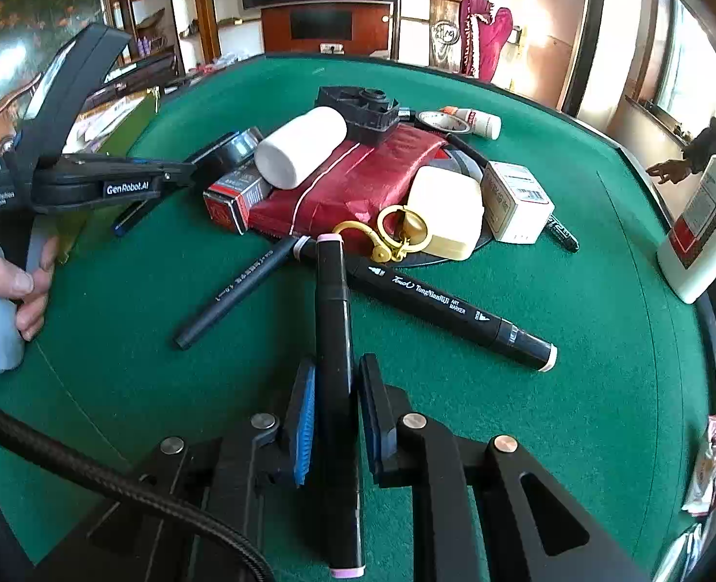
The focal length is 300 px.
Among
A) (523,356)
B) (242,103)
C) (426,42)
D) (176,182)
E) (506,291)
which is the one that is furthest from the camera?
(426,42)

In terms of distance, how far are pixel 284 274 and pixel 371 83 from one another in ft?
1.260

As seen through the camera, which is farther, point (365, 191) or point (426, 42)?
point (426, 42)

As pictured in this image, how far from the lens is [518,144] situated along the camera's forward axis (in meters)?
0.286

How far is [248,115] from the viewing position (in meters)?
0.296

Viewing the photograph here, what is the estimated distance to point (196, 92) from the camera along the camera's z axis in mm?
383

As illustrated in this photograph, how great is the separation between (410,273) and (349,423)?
0.091 meters

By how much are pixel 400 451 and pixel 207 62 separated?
314.9 cm

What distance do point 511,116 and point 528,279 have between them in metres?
0.335

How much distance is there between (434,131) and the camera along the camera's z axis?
9.36 inches

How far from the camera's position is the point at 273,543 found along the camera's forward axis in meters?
0.084

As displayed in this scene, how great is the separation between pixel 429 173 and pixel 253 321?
0.140 meters

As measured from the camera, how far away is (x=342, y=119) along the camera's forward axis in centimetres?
17.3

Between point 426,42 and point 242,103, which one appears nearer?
point 242,103

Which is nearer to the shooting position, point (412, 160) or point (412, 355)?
point (412, 355)

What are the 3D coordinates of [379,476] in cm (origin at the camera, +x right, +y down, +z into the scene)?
(0.6, 4.7, 6.6)

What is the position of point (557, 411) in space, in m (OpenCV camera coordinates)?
(0.102, 0.060, 0.118)

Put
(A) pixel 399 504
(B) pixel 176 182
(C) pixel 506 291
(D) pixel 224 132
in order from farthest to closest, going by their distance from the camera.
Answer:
1. (D) pixel 224 132
2. (B) pixel 176 182
3. (C) pixel 506 291
4. (A) pixel 399 504

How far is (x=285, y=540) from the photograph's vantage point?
3.36 inches

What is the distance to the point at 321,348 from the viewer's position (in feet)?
0.368

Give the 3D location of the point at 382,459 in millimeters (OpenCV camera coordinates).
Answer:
(7, 43, 69)

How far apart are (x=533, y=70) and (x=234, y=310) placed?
2.251m

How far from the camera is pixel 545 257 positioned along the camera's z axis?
0.178 m
